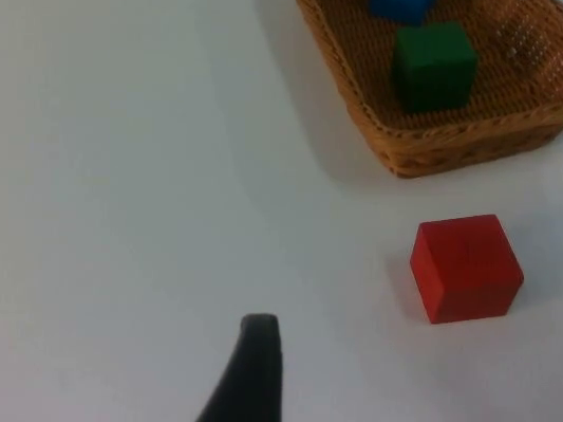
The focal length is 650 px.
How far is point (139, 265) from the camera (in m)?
0.468
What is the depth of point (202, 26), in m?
0.642
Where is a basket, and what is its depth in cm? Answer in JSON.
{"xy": [344, 73], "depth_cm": 49.0}
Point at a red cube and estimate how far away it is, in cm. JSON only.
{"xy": [465, 267], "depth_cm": 39.6}
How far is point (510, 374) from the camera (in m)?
0.400
